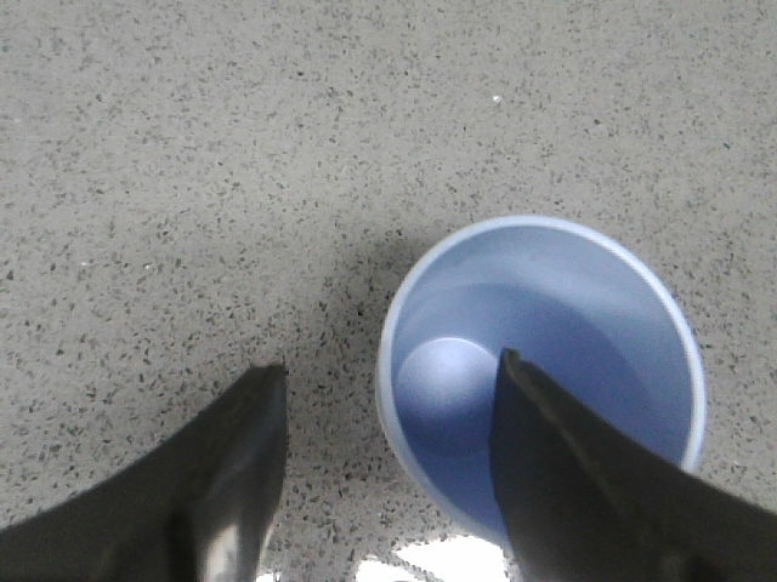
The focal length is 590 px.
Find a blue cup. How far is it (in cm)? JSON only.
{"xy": [540, 285], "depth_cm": 18.6}
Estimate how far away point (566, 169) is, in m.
0.277
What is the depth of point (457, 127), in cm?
27.7
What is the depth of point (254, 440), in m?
0.095
